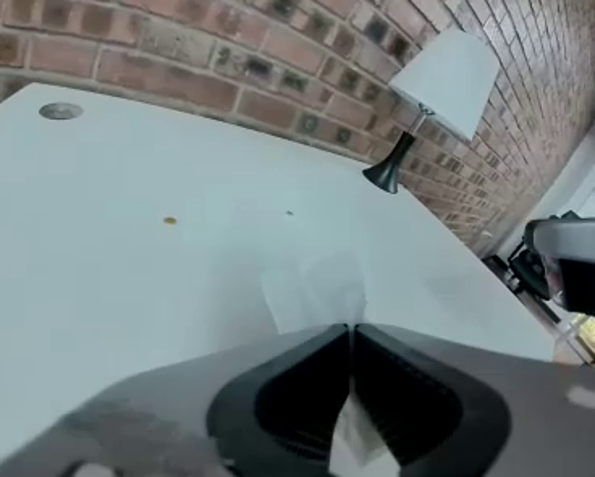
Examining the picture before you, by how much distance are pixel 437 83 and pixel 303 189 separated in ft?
1.018

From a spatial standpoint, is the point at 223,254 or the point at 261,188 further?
the point at 261,188

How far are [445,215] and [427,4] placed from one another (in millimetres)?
975

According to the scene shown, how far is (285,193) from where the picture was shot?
32.6cm

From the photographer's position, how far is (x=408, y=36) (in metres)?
0.388

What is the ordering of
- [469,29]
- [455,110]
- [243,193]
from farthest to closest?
1. [469,29]
2. [455,110]
3. [243,193]

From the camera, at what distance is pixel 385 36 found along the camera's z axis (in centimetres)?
37.9

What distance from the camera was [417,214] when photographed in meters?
0.495

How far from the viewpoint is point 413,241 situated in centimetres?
37.4

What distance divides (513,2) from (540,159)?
150.3cm

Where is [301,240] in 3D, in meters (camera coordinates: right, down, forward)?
(0.004, 0.002, 0.265)

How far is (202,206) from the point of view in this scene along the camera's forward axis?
0.241 metres

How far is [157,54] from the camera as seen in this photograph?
0.996 feet

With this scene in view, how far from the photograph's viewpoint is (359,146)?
0.580 meters

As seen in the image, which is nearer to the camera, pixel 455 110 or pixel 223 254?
pixel 223 254

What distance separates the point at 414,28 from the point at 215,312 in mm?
626

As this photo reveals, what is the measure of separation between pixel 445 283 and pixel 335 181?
0.827 ft

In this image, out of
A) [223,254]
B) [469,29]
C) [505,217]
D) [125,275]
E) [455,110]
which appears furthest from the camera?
[505,217]

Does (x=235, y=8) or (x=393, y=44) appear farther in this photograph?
(x=393, y=44)

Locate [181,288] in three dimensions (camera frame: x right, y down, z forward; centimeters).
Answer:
(-8.1, 3.6, 17.1)

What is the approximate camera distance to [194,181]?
0.864 feet

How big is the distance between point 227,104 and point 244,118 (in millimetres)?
44

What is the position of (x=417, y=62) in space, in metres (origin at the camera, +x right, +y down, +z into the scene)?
(0.220, -0.335, 0.354)
